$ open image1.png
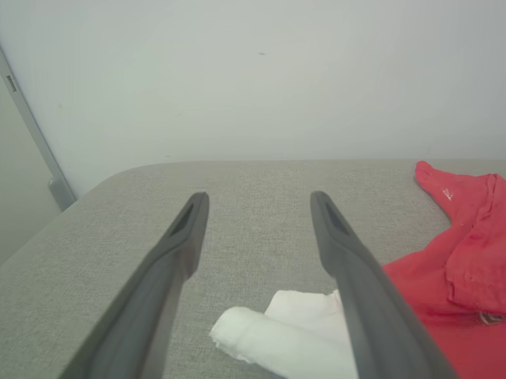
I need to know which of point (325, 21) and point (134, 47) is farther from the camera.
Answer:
point (134, 47)
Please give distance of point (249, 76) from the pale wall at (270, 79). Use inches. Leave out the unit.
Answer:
1.8
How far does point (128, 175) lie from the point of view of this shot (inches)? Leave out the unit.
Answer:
19.0
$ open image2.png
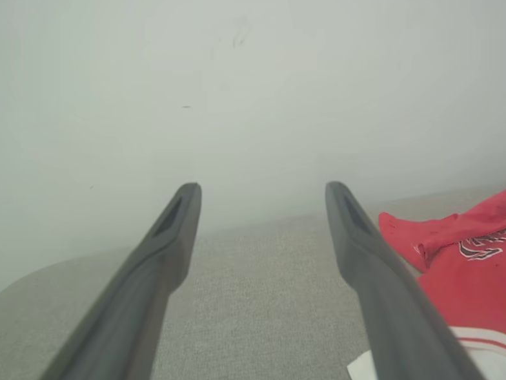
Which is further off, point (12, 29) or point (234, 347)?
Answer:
point (12, 29)
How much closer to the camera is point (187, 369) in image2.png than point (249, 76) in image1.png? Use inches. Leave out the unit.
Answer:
10.7
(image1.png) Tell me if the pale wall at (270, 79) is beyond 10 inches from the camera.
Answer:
Yes.
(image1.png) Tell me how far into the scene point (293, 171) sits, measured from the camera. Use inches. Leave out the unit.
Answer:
16.0
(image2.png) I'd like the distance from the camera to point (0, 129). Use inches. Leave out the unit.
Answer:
22.0
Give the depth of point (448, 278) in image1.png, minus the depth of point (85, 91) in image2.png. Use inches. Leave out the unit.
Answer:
-13.8
